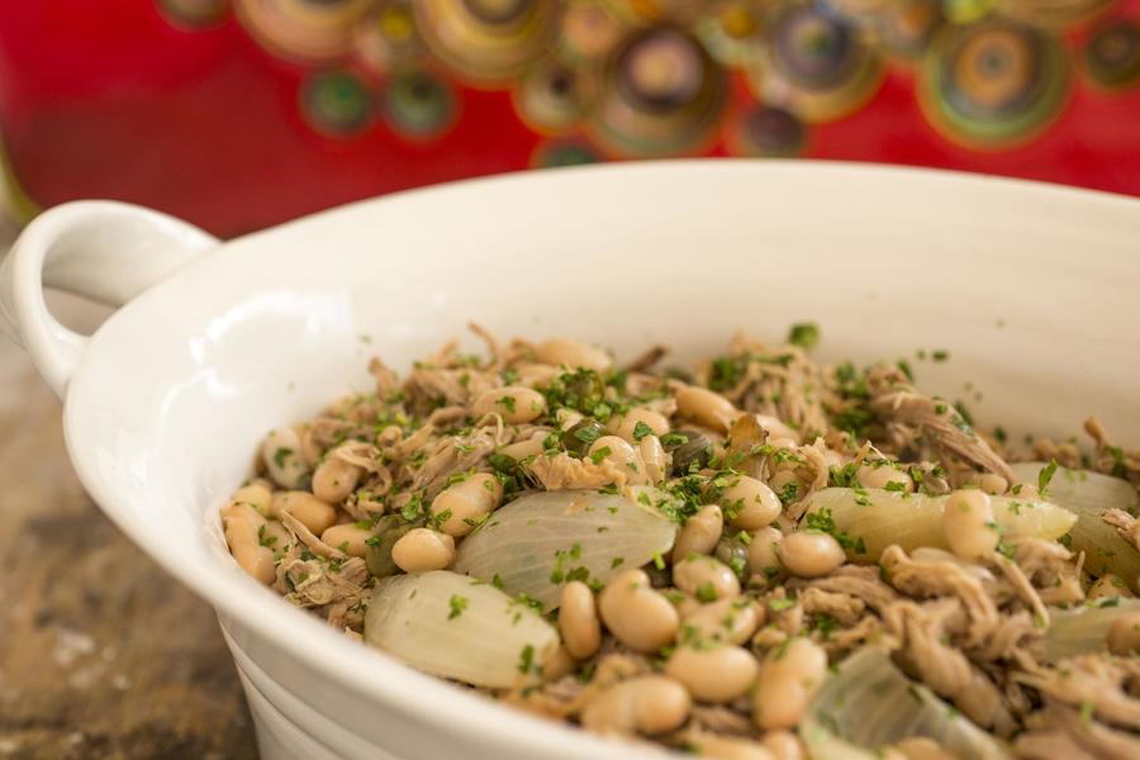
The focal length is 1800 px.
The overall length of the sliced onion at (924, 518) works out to 4 cm.
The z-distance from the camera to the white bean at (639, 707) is 25 cm.
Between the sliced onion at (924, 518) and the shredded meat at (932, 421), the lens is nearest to the sliced onion.
